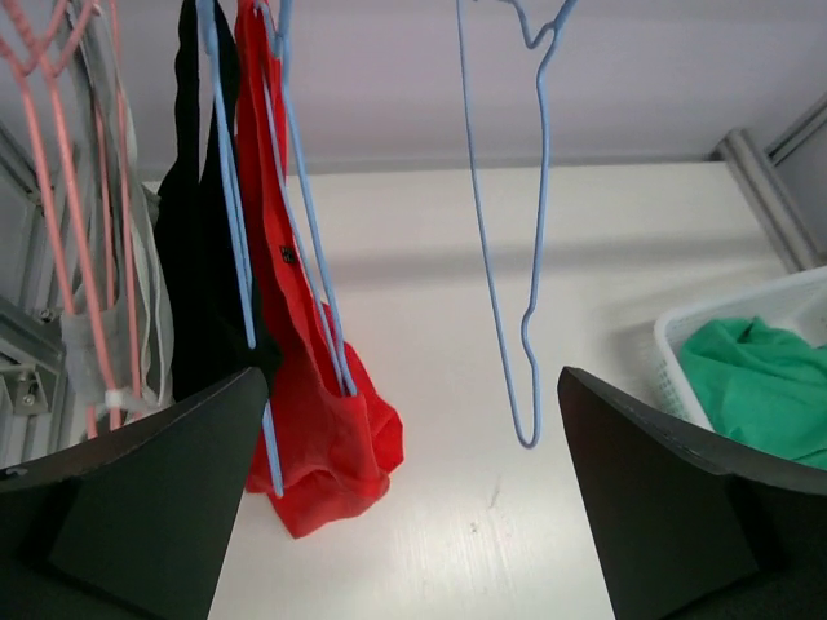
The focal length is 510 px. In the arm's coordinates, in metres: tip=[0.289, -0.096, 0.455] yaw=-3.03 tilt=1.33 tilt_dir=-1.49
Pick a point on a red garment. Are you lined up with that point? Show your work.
Red garment: pixel (340, 442)
Where the gripper would land if lowered straight down: (368, 510)
Offset right in the image ≈ -0.025 m
Offset up in the image ≈ 0.013 m
Image right, in the arm's axes = (cos(yaw), sin(yaw)) = (cos(-3.03), sin(-3.03)) = (-0.994, -0.111)
Image up, in the arm's axes = (-sin(yaw), cos(yaw)) = (0.111, -0.994)
Move = offset right · image right + offset up · image up = -0.025 · (-0.994, -0.111) + 0.013 · (0.111, -0.994) = (0.026, -0.010) m
Goal = tip + move = (0.289, -0.096) + (0.026, -0.010) = (0.315, -0.106) m
Distance to move = √(0.026² + (-0.010)²) = 0.028 m
Lined up (within 0.02 m)? 0.028 ≥ 0.02, so no
